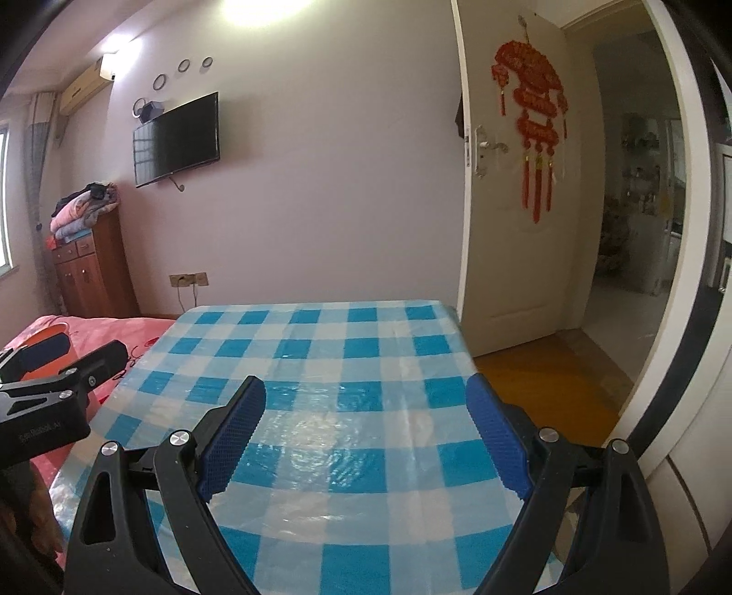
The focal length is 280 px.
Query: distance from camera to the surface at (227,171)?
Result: Approx. 135.0 cm
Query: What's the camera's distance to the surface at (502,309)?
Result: Approx. 128.1 cm
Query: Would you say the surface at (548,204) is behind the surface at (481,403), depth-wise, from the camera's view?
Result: Yes
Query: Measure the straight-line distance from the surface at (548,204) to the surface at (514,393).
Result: Approx. 92.4 cm
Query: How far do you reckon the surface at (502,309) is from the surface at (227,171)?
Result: Approx. 166.6 cm
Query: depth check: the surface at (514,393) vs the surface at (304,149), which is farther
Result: The surface at (304,149)
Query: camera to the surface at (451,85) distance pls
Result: Approx. 111.5 cm
